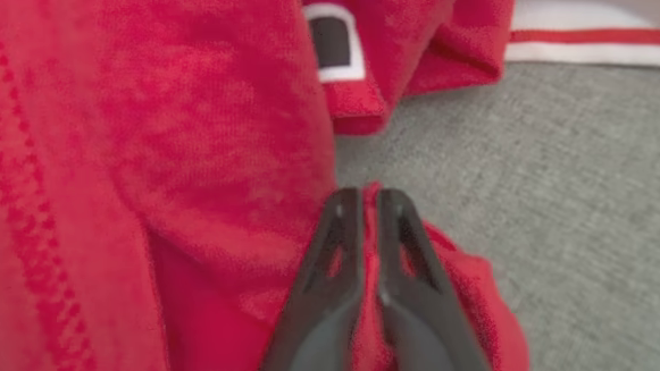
Measure the straight-line distance from the spot at 649,329 to the spot at 570,115. Measure in centimeters. A rough figure will do. Approximately 4 centimeters.
Can you tell how far the spot at 621,156 is from the camera in centimeters? A rough figure will do. Approximately 10 centimeters.
The spot at 543,279 is how far from the camera in centimeters? A rough figure will do. Approximately 9 centimeters.
Measure how far the spot at 616,226 and the spot at 648,138 are from each other. Measure in centimeters. A rough figure will do. Approximately 2 centimeters.
What distance separates the spot at 570,115 from the camera in centimeters? A rough figure will do. Approximately 11 centimeters.
From the camera, how far is the spot at 616,226 in centimeters? A rough figure will do. Approximately 9 centimeters.
